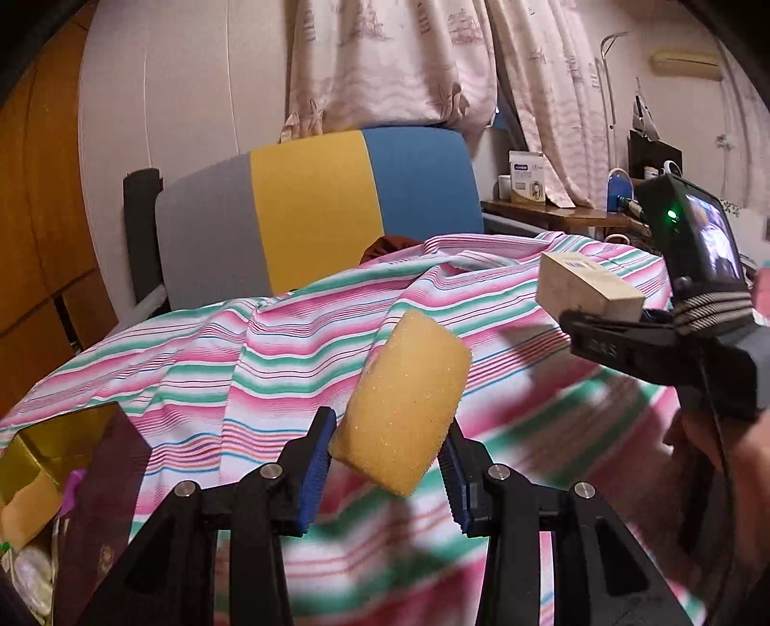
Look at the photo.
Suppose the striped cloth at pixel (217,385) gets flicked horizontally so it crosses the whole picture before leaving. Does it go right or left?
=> right
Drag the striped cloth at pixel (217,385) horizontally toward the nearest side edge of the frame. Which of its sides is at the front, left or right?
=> left
